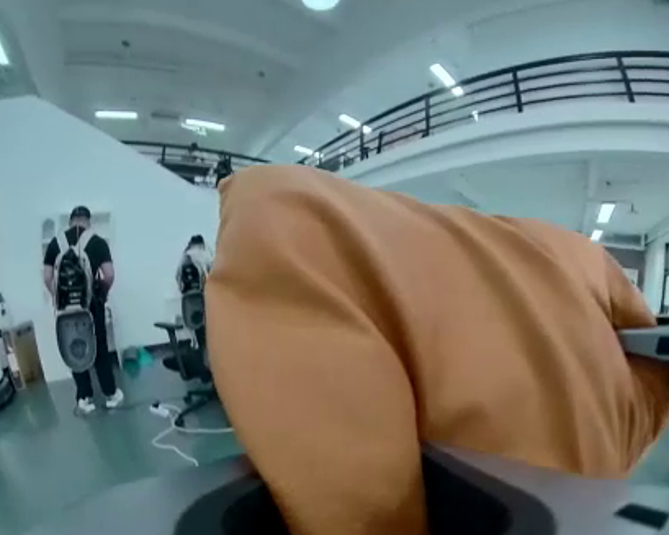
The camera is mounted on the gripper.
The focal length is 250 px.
distance from camera to the surface at <187, 123> - 6.40 m
the surface at <166, 274> observed depth - 3.15 m
nearest pick (the surface at <185, 427>, the surface at <211, 236>) - The surface at <185, 427>
the surface at <187, 121> range from camera - 6.33 m
front-most of the surface at <157, 172>, the surface at <488, 195> - The surface at <157, 172>
